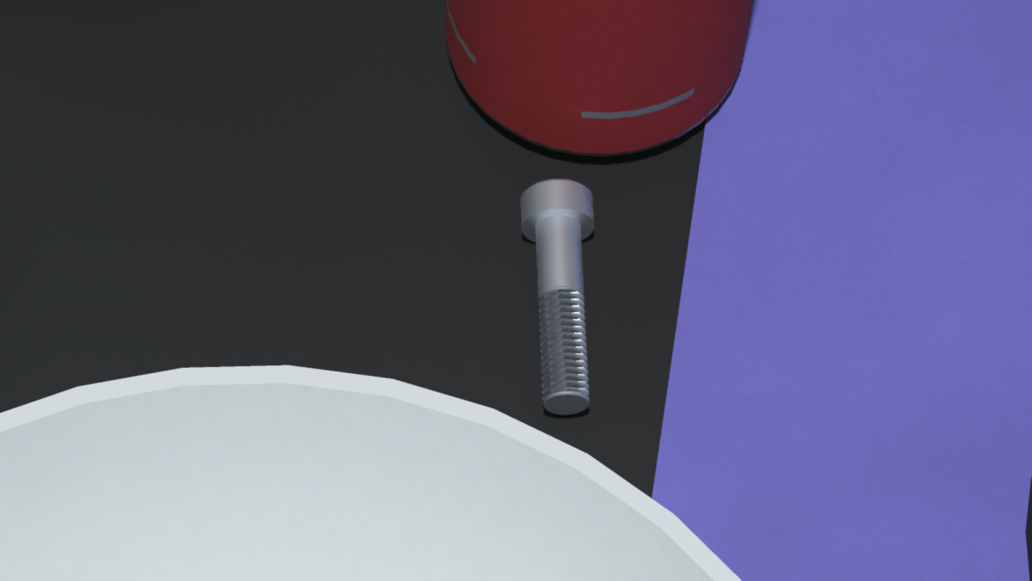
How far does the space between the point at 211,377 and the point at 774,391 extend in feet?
0.34

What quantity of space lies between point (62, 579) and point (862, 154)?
0.16 metres

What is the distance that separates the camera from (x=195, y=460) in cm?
46.7

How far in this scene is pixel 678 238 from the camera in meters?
0.53

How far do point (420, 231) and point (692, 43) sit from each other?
0.06 meters

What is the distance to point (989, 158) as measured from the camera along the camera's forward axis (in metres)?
0.54

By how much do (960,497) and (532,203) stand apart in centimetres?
8.7

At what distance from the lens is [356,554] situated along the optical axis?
0.47 metres

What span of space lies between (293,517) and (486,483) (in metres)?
0.03

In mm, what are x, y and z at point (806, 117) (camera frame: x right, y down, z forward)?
(51, -30, 541)

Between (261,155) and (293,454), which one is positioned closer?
(293,454)

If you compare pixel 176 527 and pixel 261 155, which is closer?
pixel 176 527

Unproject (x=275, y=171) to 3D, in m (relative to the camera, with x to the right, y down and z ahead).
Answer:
(-0.042, -0.021, 0.534)

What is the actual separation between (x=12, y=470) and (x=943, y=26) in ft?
0.63

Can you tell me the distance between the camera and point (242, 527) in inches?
18.59

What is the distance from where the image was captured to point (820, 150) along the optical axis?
53.7cm

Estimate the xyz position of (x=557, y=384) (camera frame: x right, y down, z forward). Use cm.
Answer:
(0.7, 1.5, 50.4)

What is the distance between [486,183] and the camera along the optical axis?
1.750ft

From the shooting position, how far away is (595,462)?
1.492 feet

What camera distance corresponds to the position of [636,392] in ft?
1.69

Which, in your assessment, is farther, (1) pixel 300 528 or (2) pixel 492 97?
(2) pixel 492 97
